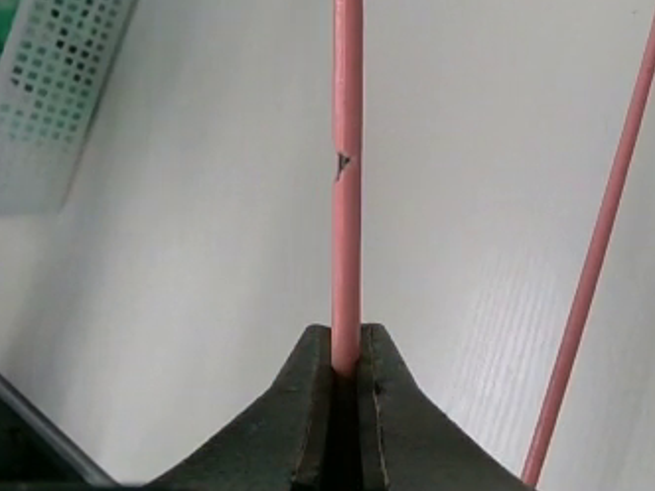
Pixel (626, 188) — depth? 0.343 m
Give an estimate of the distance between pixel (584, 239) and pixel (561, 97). 0.074 m
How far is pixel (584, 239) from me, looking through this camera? 0.353 m
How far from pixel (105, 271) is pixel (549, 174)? 0.392 m
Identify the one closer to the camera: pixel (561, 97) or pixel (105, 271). Pixel (561, 97)
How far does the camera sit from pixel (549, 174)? 0.371 m
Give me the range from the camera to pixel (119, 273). 0.619 m
